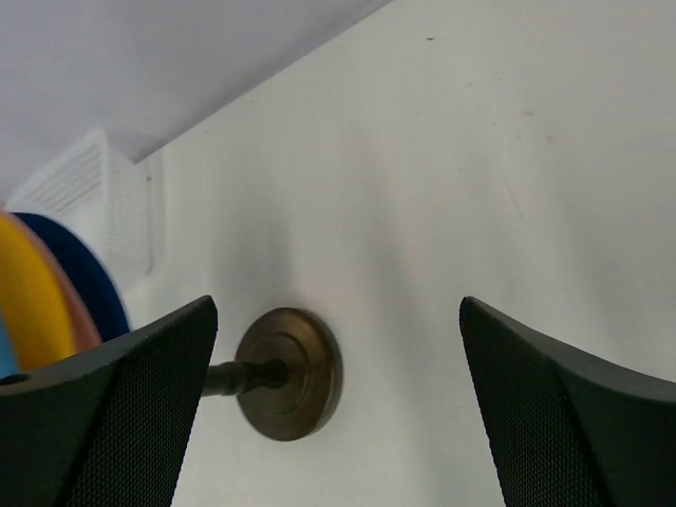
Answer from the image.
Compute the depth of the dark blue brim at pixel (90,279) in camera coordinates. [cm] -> about 22.3 centimetres
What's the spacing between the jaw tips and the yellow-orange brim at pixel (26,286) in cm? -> about 15.5 centimetres
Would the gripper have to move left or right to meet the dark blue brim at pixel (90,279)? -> left
